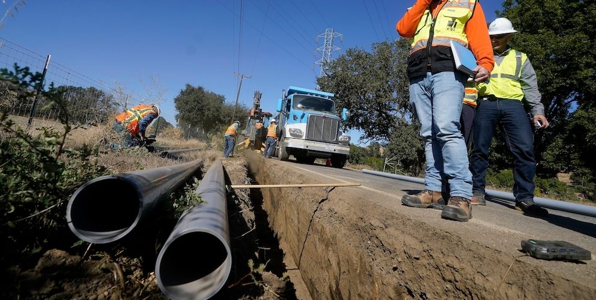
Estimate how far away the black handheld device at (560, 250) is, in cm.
117.8
